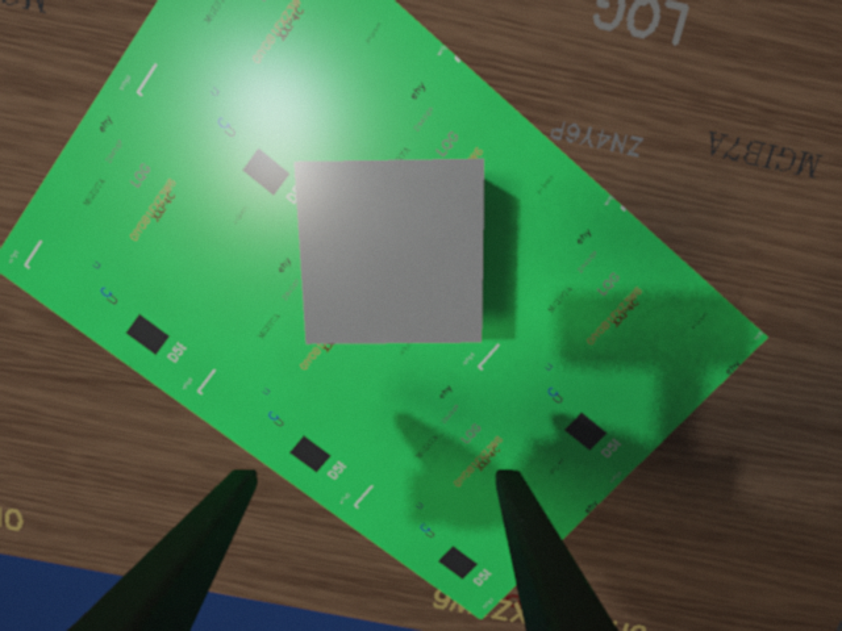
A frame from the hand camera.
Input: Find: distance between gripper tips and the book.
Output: approx 95 millimetres
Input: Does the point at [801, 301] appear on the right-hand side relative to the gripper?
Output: Yes.
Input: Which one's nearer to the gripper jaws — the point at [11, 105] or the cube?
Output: The answer is the cube.
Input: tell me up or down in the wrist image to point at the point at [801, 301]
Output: Move the hand up.
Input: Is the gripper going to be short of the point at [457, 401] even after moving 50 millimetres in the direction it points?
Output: Yes.
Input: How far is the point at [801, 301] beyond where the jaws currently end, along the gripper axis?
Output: Roughly 124 millimetres ahead of the tips.
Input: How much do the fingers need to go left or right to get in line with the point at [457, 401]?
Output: It's 24 millimetres to the right.
